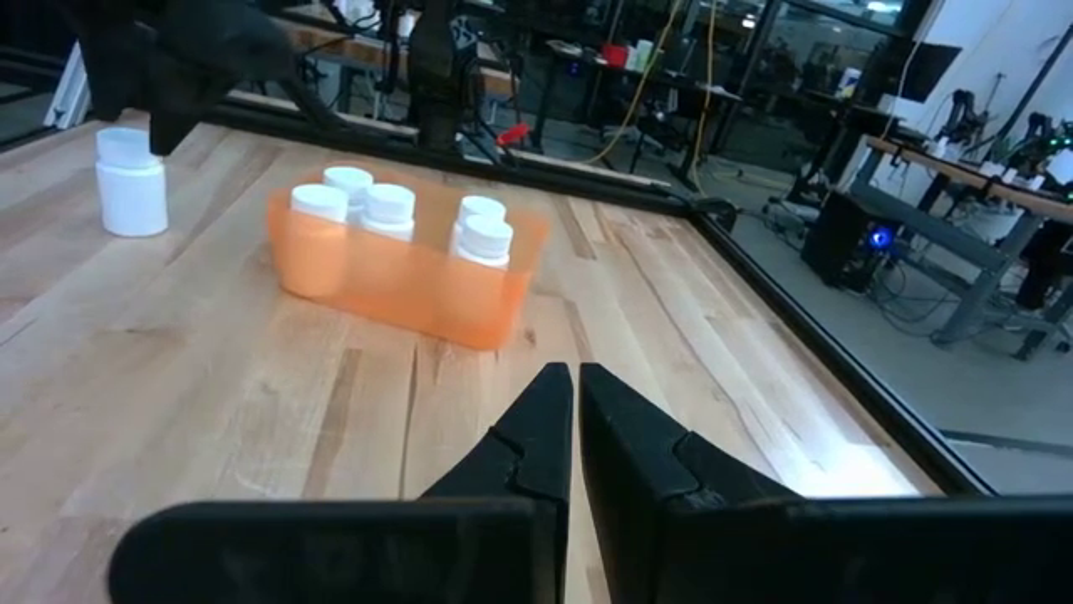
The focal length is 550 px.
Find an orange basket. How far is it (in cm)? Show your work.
Position in the image: (396, 282)
Edges: (267, 210), (527, 284)
Apparent size = √((527 − 267)² + (284 − 210)²) = 270 px
Actual size ≈ 17.6 cm
Distance from the camera = focal length × actual size / apparent size = 550 × 17.6 / 270 = 35.9 cm
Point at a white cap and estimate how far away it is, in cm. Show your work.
Position in the image: (319, 200)
Edges: (292, 194), (347, 207)
Apparent size = √((347 − 292)² + (207 − 194)²) = 57 px
Actual size ≈ 3.5 cm
Distance from the camera = focal length × actual size / apparent size = 550 × 3.5 / 57 = 33.8 cm
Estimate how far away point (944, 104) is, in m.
3.407
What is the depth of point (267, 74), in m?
0.336
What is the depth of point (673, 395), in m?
0.391
